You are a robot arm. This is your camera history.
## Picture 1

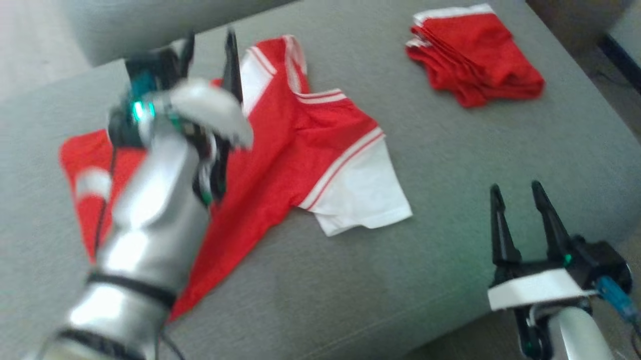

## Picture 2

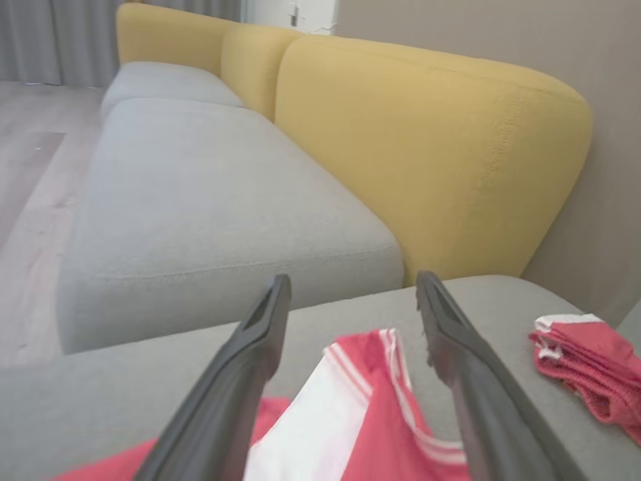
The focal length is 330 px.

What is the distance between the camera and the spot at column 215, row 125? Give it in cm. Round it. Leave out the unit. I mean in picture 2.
103
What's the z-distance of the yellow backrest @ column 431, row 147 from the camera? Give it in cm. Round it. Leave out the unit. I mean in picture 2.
62
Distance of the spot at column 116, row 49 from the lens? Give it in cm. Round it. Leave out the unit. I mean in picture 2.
285
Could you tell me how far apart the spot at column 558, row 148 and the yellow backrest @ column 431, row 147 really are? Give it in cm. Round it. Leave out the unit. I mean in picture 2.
22
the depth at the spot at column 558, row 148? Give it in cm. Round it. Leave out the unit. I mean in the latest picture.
55
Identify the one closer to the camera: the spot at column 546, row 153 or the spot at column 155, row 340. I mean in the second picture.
spot at column 155, row 340
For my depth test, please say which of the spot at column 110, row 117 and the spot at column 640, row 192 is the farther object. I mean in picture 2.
spot at column 110, row 117
